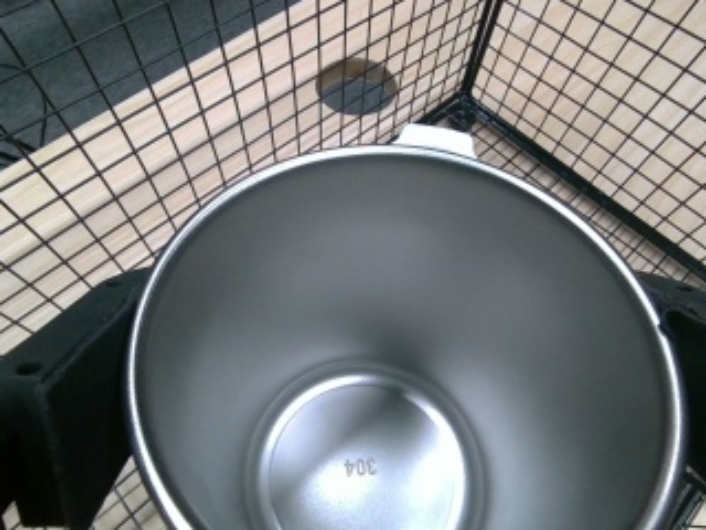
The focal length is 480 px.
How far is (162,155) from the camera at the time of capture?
26.4 centimetres

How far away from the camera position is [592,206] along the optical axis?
257 mm

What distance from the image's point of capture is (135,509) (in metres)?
0.176

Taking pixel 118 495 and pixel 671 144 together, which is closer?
pixel 118 495

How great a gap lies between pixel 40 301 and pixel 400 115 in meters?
0.213

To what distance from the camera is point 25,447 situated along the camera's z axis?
60 millimetres

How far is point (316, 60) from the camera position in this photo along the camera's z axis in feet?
1.006

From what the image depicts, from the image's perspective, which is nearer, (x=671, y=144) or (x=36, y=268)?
(x=36, y=268)

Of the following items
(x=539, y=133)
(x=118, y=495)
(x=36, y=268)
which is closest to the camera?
(x=118, y=495)

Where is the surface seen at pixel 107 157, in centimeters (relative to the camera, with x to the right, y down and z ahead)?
(-13.7, -6.0, 26.4)

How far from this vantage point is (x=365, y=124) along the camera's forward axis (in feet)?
0.923

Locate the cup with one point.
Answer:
[400,332]

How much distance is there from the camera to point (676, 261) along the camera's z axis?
241 mm

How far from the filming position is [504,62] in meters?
0.314

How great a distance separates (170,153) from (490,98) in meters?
0.194

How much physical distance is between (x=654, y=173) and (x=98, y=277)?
0.987ft

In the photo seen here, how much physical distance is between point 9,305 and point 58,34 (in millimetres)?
1405

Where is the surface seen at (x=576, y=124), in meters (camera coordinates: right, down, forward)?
(0.134, -0.084, 0.288)
